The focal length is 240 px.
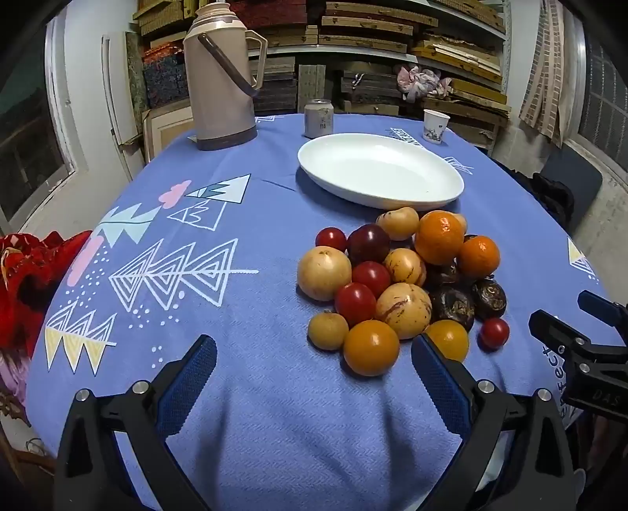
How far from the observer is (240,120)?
462 mm

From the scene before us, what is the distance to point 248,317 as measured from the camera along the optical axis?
19.0cm

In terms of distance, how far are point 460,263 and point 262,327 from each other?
0.185m

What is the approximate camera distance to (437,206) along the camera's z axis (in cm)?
25.8

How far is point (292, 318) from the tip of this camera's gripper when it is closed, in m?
0.063

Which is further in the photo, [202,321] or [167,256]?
[167,256]

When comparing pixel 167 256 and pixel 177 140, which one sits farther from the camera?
pixel 177 140

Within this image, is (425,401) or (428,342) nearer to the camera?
(428,342)

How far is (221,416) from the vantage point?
133 millimetres

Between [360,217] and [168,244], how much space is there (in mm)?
237

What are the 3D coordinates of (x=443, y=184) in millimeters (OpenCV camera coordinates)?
(206, -132, 331)

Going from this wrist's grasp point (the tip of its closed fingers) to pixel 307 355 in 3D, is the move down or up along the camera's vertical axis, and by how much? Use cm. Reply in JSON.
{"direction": "down", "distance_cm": 2.9}

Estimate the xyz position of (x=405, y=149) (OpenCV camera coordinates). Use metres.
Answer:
(0.172, -0.225, 0.400)

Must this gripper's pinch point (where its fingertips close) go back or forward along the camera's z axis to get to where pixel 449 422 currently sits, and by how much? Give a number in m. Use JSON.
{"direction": "back", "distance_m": 0.066}

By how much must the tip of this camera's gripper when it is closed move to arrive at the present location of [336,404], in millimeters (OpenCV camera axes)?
(14, 56, 12)

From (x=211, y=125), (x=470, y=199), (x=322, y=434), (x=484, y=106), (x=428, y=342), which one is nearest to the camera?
(x=428, y=342)

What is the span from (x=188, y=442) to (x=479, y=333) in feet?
0.809

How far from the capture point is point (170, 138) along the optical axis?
3.823 ft

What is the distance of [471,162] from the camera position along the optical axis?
44.8cm

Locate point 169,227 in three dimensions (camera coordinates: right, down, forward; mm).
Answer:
(-195, -53, 279)

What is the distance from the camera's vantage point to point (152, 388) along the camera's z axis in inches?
2.43

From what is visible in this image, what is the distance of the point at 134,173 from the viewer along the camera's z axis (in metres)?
1.175

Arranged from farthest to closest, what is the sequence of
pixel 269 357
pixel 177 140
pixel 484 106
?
1. pixel 484 106
2. pixel 177 140
3. pixel 269 357

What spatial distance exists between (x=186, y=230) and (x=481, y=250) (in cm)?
32.8

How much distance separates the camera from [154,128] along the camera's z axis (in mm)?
1098

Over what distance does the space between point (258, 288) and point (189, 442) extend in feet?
0.468

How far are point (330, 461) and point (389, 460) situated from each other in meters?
0.038
